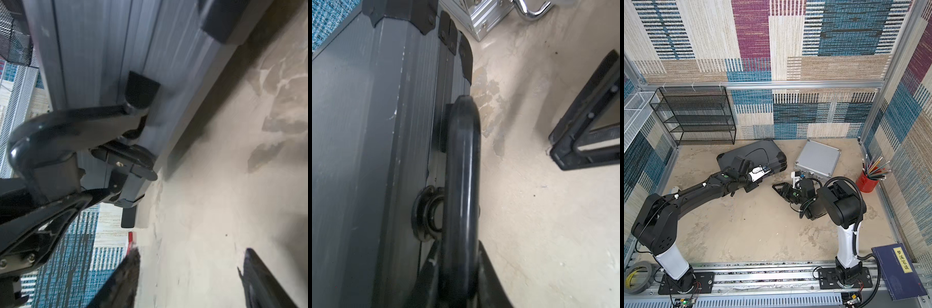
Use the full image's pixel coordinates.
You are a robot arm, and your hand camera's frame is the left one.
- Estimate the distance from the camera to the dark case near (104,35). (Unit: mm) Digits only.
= 102
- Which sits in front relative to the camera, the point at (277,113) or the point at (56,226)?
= point at (277,113)
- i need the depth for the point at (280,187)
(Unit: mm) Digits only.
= 99
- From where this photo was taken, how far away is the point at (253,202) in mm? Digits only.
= 119
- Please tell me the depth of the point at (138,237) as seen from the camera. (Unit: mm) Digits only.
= 498
